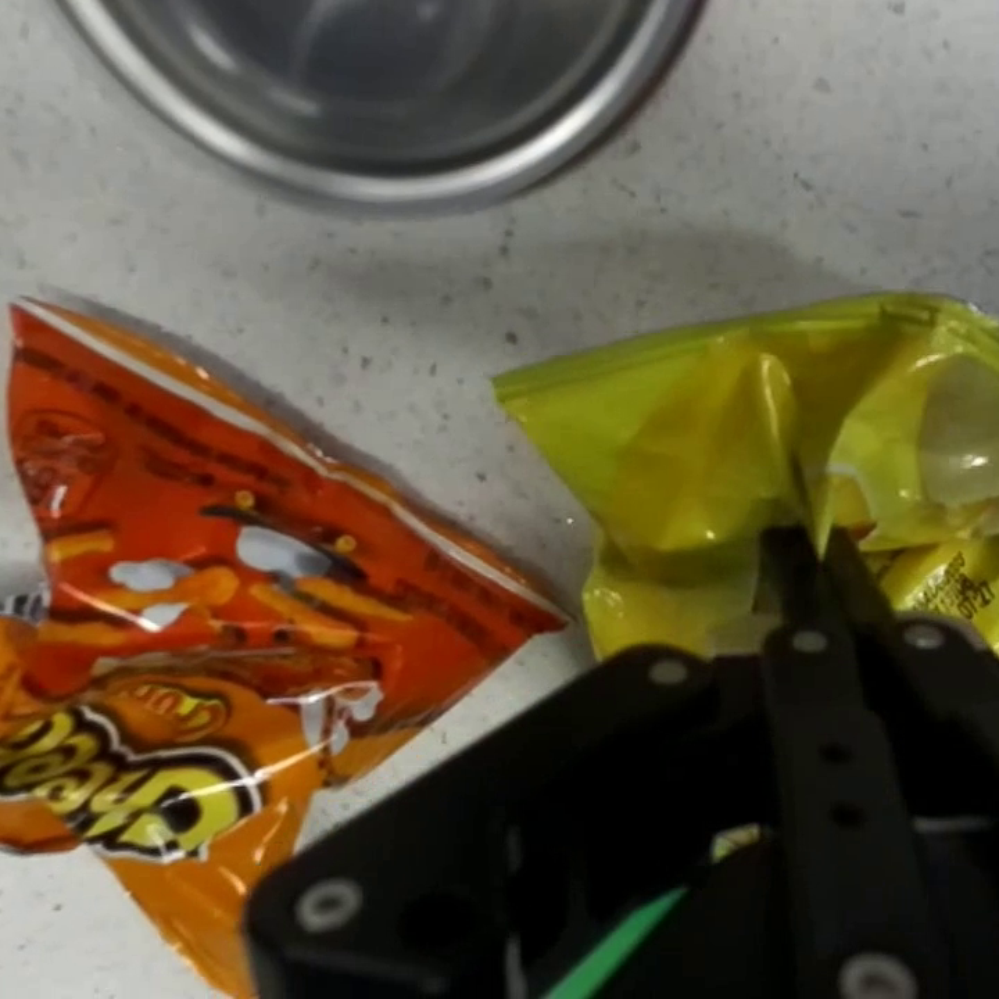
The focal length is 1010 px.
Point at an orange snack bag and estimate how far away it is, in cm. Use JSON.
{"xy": [125, 712], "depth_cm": 19.0}
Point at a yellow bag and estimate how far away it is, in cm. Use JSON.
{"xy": [859, 414], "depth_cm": 16.0}
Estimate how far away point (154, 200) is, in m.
0.189
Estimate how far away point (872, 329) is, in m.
0.163
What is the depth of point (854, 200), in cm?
18.4
